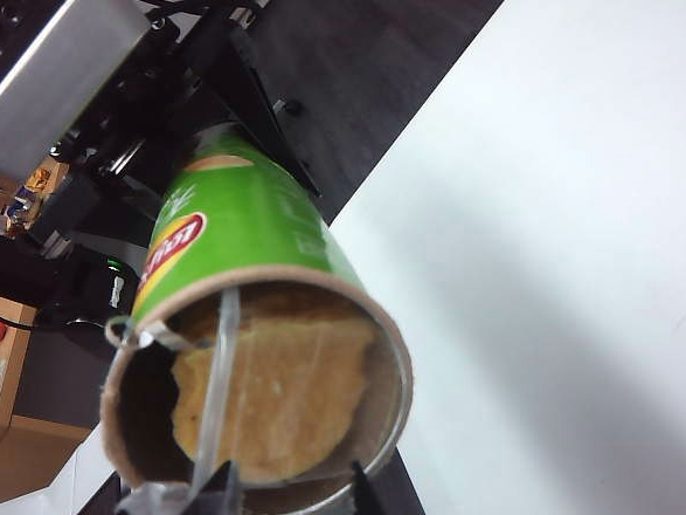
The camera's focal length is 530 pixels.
| depth to the surface at 601,4 | 42.9 cm |
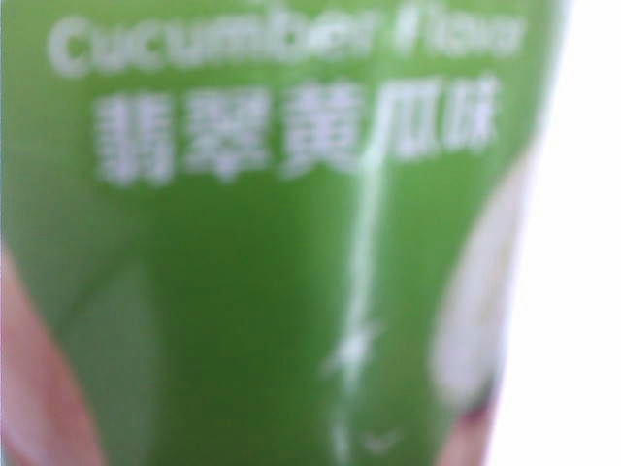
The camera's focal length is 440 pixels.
| depth to the surface at 5,42 | 4.9 cm |
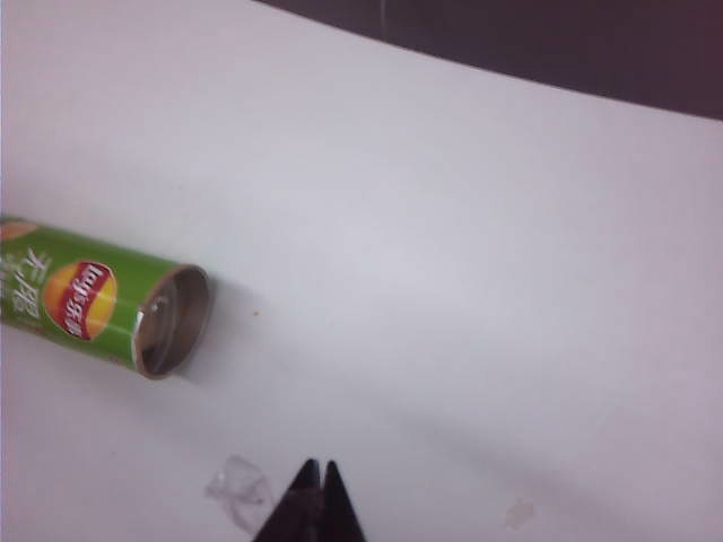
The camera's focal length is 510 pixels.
| depth to the surface at 233,80 | 38.1 cm |
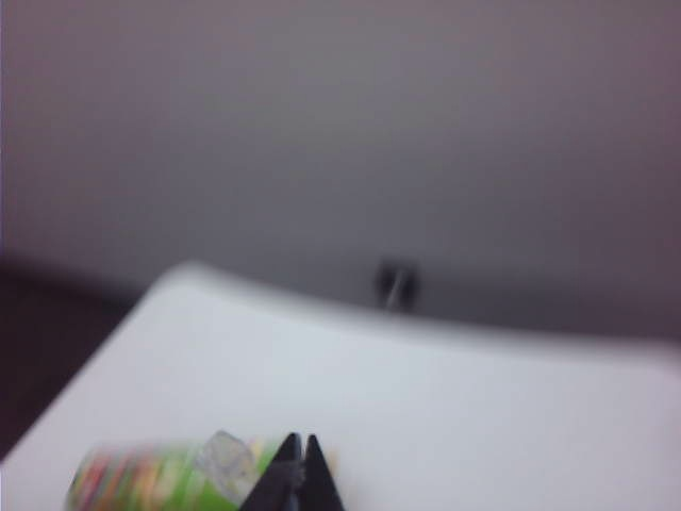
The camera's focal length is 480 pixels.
| depth to the surface at 576,327 | 95.6 cm |
